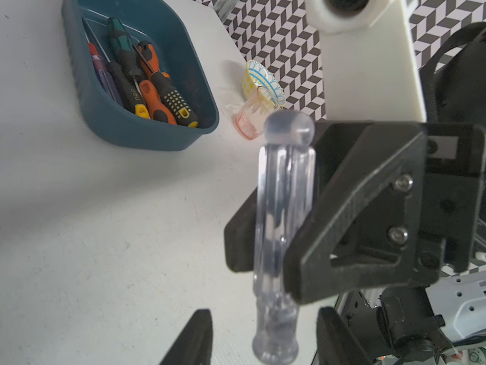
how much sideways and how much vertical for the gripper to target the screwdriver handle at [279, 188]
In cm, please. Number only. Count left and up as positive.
(-1.1, +4.0)
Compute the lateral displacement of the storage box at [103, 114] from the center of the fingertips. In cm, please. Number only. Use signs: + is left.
+15.3
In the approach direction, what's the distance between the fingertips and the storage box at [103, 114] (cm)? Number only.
21.4
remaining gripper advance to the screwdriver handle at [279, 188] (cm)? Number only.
1.2
